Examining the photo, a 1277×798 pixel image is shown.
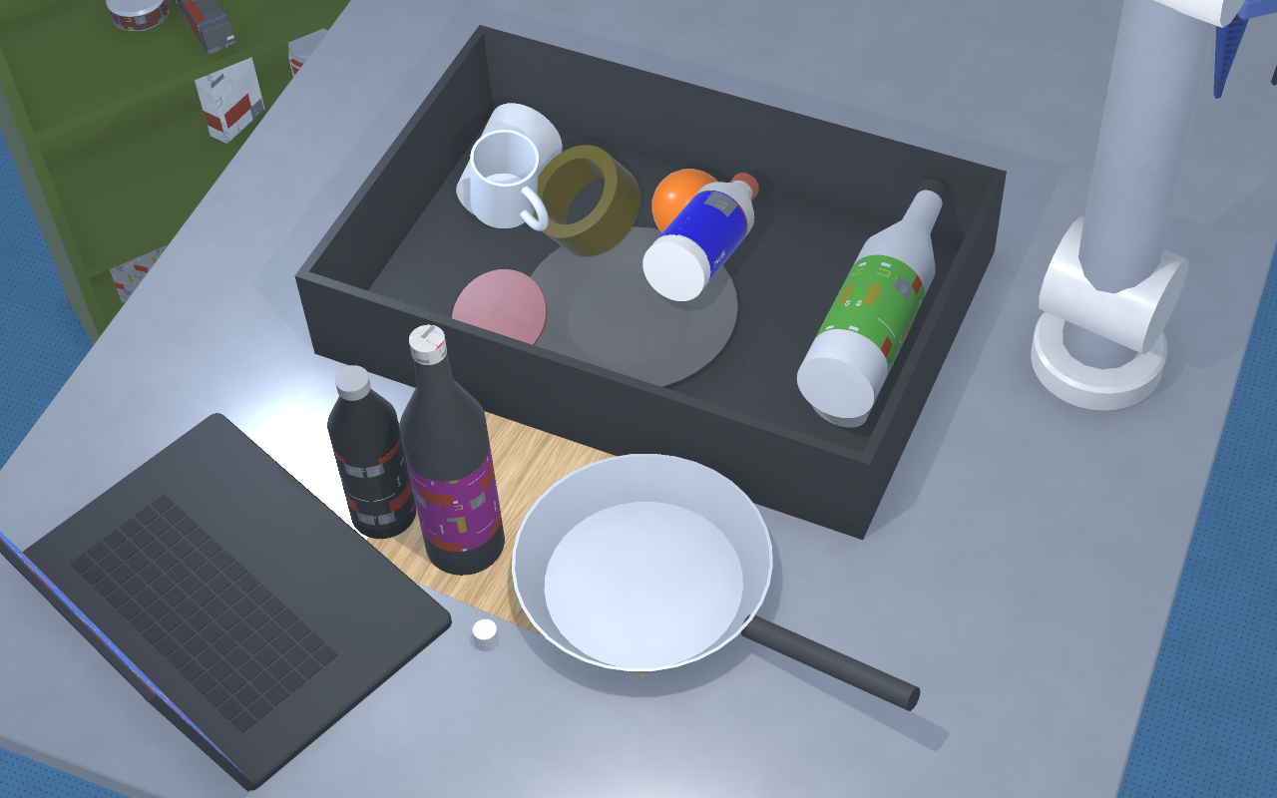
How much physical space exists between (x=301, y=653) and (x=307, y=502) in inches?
6.73

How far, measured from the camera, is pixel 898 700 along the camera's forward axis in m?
1.69

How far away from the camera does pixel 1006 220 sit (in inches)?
83.66

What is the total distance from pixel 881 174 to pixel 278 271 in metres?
0.65

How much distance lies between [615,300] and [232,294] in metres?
0.41

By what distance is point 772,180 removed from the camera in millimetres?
2145

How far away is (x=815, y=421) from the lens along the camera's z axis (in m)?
1.96

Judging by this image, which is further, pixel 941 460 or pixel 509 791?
pixel 941 460

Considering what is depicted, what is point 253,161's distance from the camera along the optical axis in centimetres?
222.5

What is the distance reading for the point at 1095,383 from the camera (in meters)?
1.94

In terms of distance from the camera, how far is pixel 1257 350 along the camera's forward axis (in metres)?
3.11

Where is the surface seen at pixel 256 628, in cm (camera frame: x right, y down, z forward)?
(-35.1, 21.2, 182.5)

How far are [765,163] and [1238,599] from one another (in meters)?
1.14

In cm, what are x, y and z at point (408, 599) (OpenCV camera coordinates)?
(-21.3, 18.7, 183.9)

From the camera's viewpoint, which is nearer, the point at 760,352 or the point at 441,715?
the point at 441,715

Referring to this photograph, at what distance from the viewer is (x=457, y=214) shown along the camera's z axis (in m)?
2.16

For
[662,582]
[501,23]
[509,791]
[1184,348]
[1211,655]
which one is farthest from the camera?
[1211,655]

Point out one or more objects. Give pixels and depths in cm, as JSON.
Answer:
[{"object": "plate", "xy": [632, 314], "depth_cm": 205.3}, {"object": "coaster", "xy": [504, 305], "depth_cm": 202.9}]
